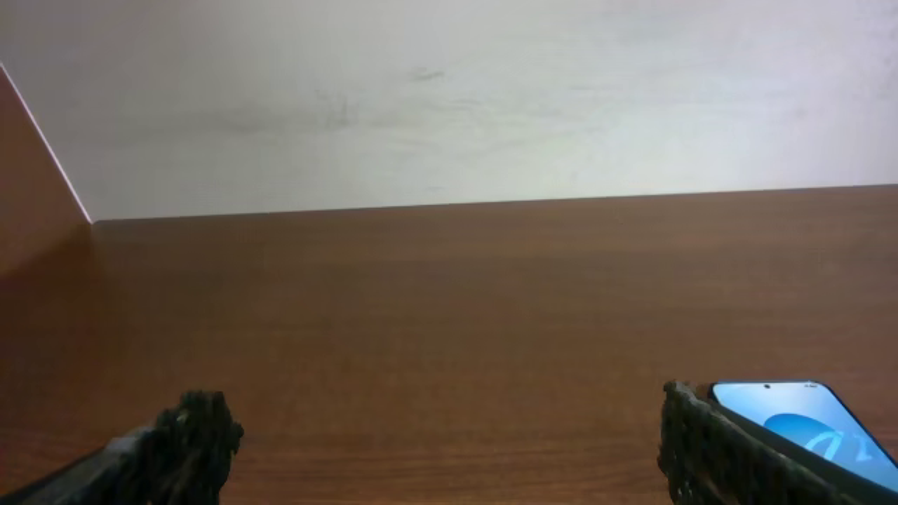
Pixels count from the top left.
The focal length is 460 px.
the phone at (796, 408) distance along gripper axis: 14.3 centimetres
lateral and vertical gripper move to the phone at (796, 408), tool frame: Right by 22.0 centimetres / down by 14.2 centimetres
